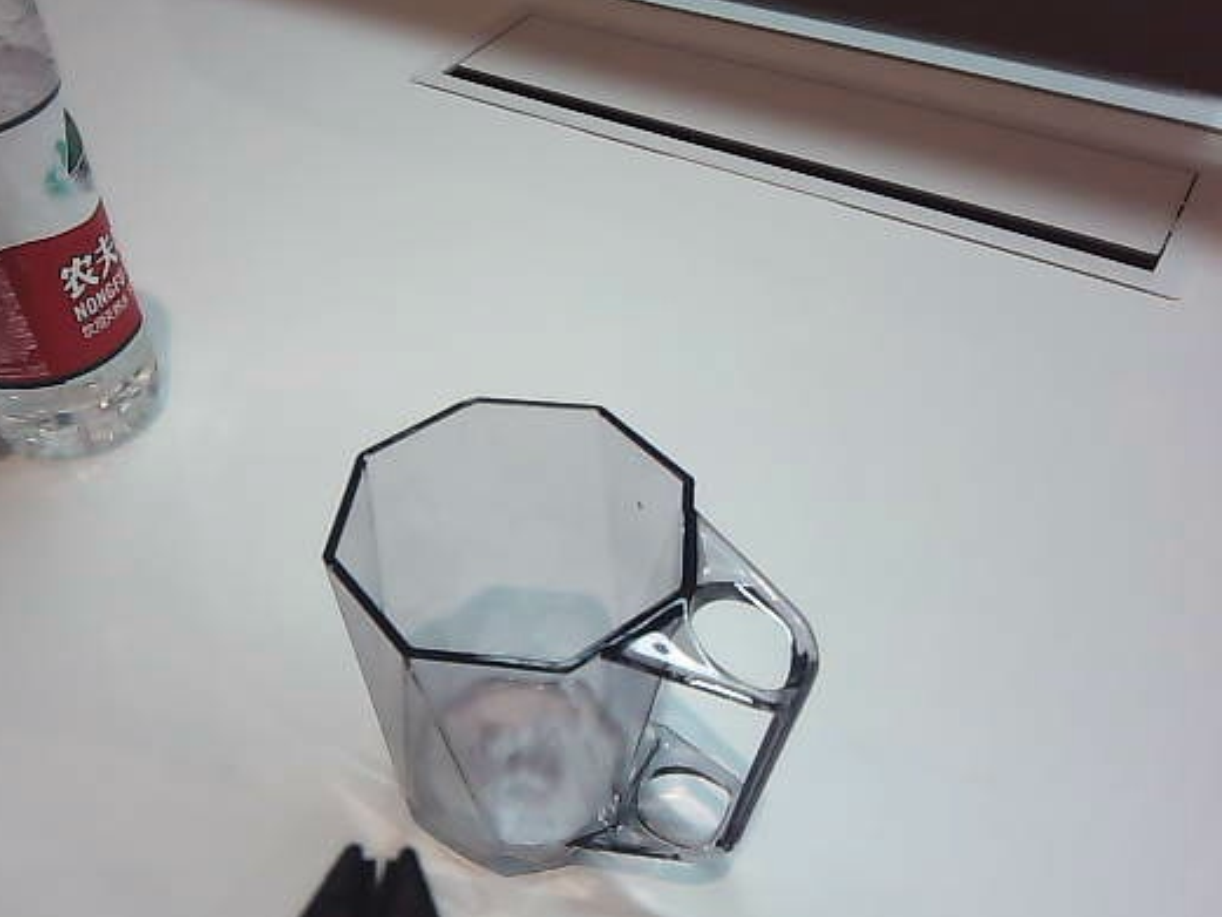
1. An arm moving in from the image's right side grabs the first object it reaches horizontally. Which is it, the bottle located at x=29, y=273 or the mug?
the mug
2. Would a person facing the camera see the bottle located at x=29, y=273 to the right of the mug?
yes
